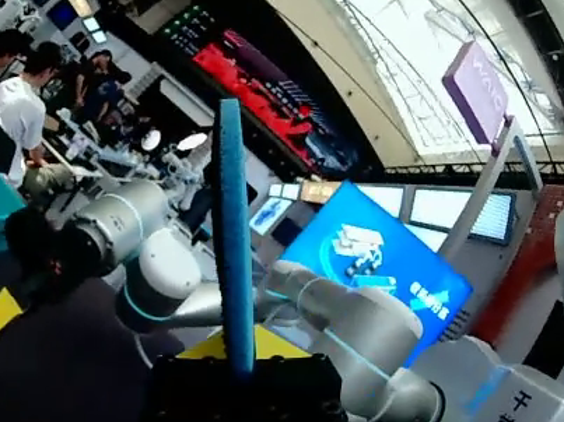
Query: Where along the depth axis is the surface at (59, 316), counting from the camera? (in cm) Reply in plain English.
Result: Somewhere near 55cm.
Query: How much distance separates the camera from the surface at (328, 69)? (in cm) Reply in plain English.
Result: 580cm from the camera.
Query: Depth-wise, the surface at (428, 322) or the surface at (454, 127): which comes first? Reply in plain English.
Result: It's the surface at (428, 322).
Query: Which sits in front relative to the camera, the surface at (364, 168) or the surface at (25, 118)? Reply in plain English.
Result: The surface at (25, 118) is the nearer one.
